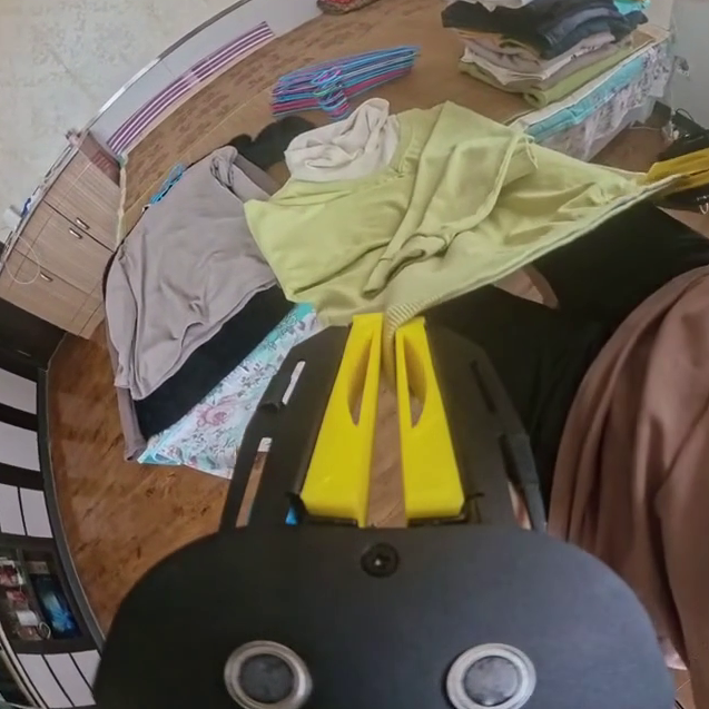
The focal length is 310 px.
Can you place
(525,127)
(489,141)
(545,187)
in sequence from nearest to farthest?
(545,187) → (489,141) → (525,127)

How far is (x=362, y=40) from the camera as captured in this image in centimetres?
98.1

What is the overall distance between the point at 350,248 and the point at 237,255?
0.847 feet

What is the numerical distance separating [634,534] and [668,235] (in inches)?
14.33

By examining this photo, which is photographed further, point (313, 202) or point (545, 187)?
point (313, 202)

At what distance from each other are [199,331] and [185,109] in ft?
6.09

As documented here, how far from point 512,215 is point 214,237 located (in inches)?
25.62

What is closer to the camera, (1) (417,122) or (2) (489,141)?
(2) (489,141)

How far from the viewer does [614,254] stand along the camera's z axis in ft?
0.99

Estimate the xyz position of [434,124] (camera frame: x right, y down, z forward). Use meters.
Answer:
(0.173, -0.523, 0.577)

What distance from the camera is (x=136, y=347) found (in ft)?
2.15

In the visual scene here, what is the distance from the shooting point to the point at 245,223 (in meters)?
0.64

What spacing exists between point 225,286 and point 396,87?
30.75 inches

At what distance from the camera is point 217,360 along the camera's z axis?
0.62m

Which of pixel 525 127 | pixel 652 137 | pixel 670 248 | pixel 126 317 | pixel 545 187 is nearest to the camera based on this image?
pixel 670 248

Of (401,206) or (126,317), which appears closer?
(401,206)

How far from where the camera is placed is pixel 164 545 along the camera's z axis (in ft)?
4.25

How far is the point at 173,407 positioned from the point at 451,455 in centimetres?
70.9

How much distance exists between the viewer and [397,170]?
57.5 cm

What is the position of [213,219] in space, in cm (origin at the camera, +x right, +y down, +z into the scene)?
(-36.9, -32.9, 71.4)

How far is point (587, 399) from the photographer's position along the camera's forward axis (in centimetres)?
26.4

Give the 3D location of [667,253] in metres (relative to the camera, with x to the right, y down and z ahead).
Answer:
(0.389, -0.114, 0.252)

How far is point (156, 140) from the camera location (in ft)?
4.69
